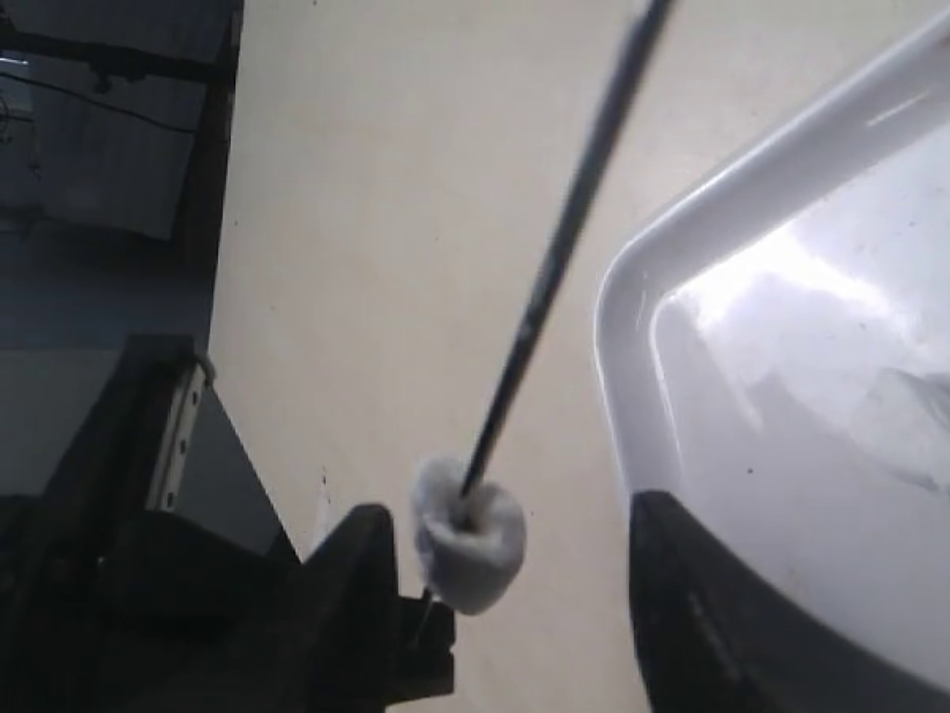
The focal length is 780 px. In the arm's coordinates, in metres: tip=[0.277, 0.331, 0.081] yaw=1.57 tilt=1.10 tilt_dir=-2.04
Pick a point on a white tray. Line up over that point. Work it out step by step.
White tray: at (844, 253)
Spot straight below the gripper: (885, 524)
Gap right in the image ≈ -0.009 m
Gap up in the image ≈ 0.060 m
Image right, in the arm's axes = (cos(yaw), sin(yaw)) = (cos(1.57), sin(1.57)) = (0.001, 1.000)
Image up, in the arm's axes = (-sin(yaw), cos(yaw)) = (-1.000, 0.001)
Move = gap right × image right + gap up × image up = -0.009 × (0.001, 1.000) + 0.060 × (-1.000, 0.001) = (-0.060, -0.009) m
New position = tip + move = (0.277, 0.331) + (-0.060, -0.009) = (0.217, 0.322) m
Length of the move = √((-0.060)² + (-0.009)²) = 0.061 m
Lined up to begin with (within 0.02 m)? 0.061 ≥ 0.02, so no
